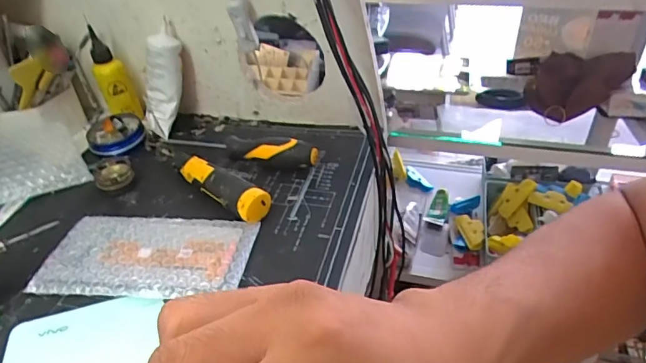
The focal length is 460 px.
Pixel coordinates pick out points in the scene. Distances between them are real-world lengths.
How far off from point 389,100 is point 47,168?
629mm

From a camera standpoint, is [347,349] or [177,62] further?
[177,62]

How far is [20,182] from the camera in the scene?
45.0cm

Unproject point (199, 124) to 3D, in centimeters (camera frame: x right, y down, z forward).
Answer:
(-14.5, -6.7, 54.6)

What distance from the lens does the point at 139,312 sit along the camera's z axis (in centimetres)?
35.1

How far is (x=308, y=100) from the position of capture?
1.705ft

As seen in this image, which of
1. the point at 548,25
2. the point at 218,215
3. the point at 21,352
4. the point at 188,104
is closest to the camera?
the point at 21,352

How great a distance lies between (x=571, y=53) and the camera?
38.07 inches

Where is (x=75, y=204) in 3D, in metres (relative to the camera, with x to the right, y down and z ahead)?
(-0.242, 0.022, 0.455)

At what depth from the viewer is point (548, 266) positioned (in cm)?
28.2

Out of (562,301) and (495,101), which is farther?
(495,101)

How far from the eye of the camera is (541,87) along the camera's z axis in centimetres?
84.9

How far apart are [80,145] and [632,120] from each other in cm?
90.3

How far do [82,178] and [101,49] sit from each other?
142 mm

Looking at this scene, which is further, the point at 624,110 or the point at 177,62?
the point at 624,110

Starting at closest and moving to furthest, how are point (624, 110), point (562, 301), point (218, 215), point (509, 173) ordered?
1. point (562, 301)
2. point (218, 215)
3. point (624, 110)
4. point (509, 173)

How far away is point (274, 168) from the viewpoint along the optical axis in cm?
48.0

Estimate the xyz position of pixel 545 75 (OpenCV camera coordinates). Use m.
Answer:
(0.414, -0.197, 0.864)

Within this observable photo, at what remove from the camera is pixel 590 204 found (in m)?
0.340

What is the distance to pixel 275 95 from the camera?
1.753 feet

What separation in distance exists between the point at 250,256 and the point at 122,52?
0.308 metres

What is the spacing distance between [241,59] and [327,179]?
16.5 cm

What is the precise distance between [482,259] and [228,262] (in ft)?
2.365
